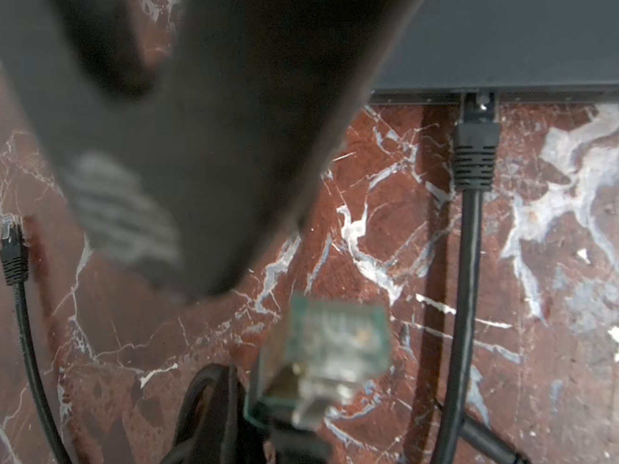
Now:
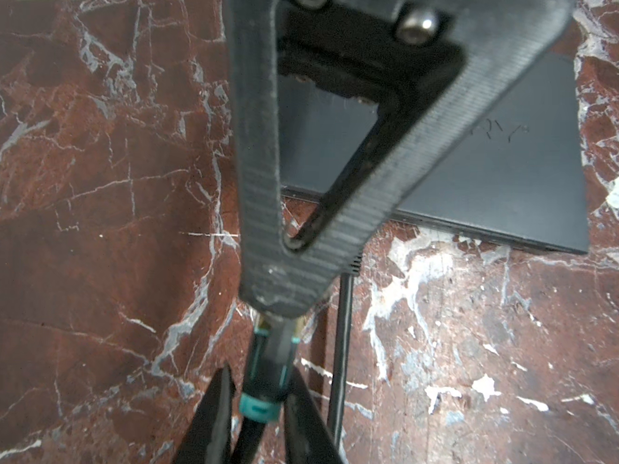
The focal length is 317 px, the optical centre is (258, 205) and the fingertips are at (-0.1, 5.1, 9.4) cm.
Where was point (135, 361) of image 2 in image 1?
[240, 299]
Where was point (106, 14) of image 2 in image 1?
out of view
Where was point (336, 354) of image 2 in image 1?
[460, 288]
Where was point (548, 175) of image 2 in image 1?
out of view
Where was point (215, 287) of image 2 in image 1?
[307, 223]
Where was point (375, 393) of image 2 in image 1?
[524, 334]
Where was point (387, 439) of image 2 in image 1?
[544, 389]
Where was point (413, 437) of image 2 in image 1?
[587, 389]
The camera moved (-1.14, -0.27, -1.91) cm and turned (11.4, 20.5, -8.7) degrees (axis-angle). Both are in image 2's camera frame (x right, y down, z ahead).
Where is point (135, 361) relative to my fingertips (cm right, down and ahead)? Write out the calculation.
Same point in image 1: (240, 299)
Lens distortion: small
Without the rotation = (240, 299) rotated by (-11.4, -20.5, 8.7) degrees = (88, 373)
Parallax in x = 88 - 135 = -47 px
Pixels from centre = 88 - 258 = -170 px
Depth = (focal length * move right - pixels from centre * move ahead) / parallax = (317 * (-1.14) - (-170) * (-1.91)) / (-47) = (-361.38 - 324.7) / (-47) = -686.08 / (-47) = 14.6 cm
Right of the camera ~ -5.7 cm
Down from the camera ~ 6.7 cm
From the fingertips = (right, down, depth) - fingertips = (-5.7, 6.7, 14.6) - (-0.1, 5.1, 9.4) = (-5.6, 1.6, 5.2) cm
Between the fingers? no
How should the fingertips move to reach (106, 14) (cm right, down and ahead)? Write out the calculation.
Same point in image 1: out of view, so can't triangulate
Depth ~ 20.7 cm
Right of the camera ~ -10.0 cm
Down from the camera ~ -11.7 cm
From the fingertips = (right, down, depth) - fingertips = (-10.0, -11.7, 20.7) - (-0.1, 5.1, 9.4) = (-9.9, -16.8, 11.3) cm
Between the fingers? no
